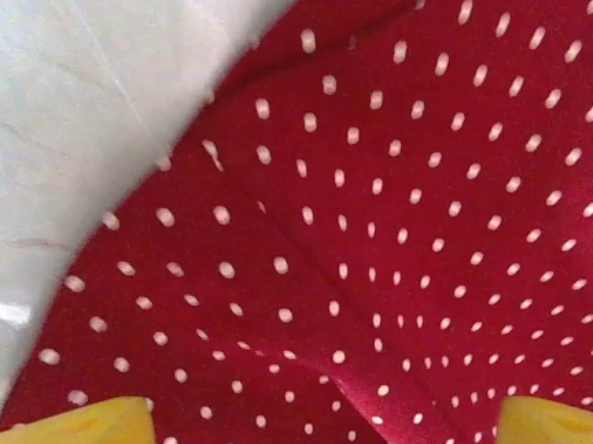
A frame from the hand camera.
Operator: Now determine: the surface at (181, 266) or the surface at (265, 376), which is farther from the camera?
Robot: surface at (265, 376)
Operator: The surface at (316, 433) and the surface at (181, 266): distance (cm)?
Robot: 7.1
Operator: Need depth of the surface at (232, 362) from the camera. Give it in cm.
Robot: 14.8
